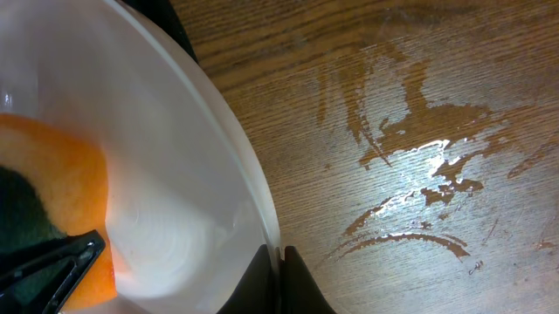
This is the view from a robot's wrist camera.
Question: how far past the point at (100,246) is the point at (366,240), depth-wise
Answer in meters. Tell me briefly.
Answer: Estimated 0.067 m.

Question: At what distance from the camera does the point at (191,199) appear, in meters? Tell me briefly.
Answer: It's roughly 0.148 m from the lens.

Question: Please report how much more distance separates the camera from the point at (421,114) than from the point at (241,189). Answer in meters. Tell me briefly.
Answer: Just about 0.038 m.

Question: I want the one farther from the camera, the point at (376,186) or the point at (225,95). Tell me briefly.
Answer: The point at (376,186), it's more distant.

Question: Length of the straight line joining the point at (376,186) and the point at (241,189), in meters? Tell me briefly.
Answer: roughly 0.101 m

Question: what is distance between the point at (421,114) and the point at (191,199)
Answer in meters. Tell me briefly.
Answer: My estimate is 0.147 m.

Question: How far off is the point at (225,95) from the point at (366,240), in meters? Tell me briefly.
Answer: About 0.144 m apart.

